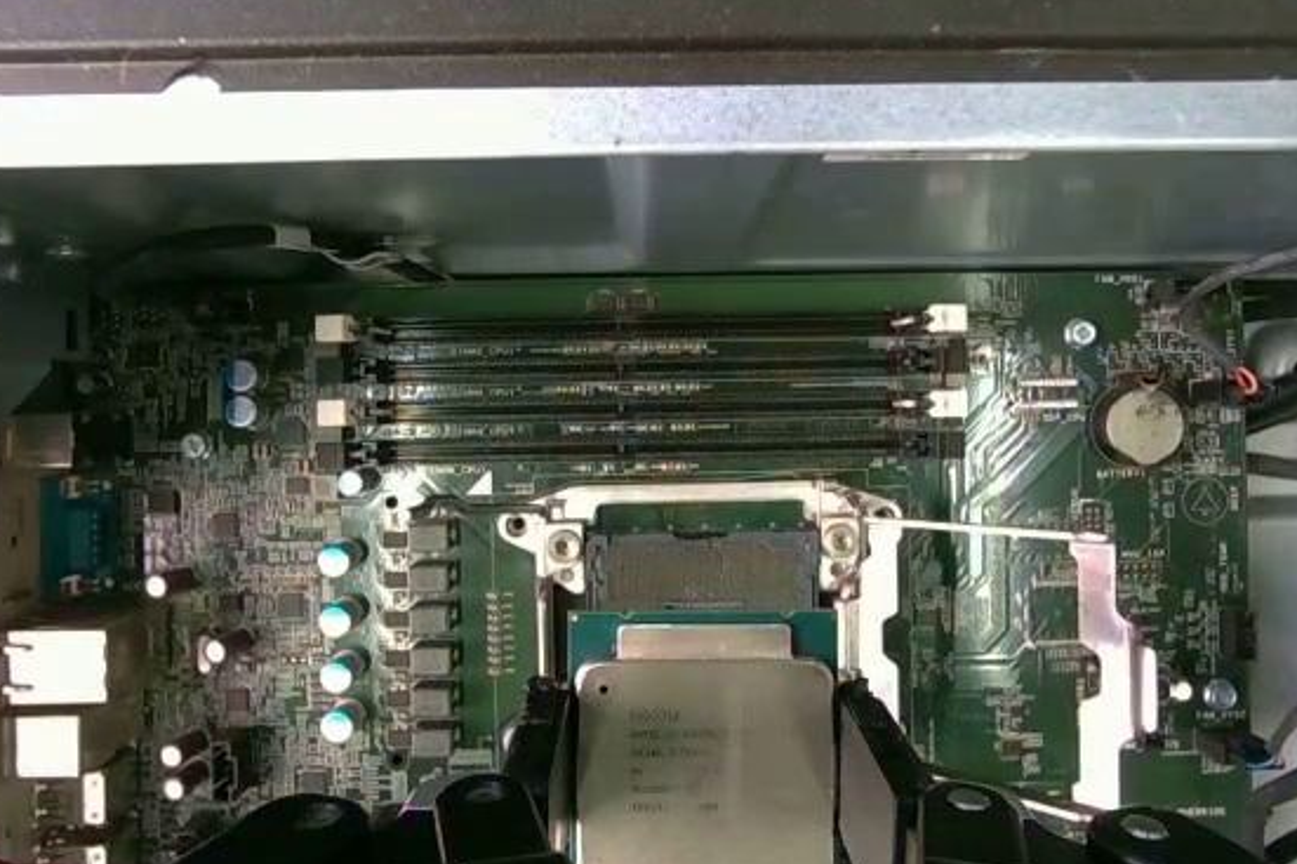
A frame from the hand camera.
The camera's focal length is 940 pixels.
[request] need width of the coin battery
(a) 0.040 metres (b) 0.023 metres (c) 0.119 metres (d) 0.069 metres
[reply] (b)
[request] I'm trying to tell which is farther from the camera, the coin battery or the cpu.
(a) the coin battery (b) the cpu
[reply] (a)
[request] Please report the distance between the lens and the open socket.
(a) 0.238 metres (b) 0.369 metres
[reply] (a)
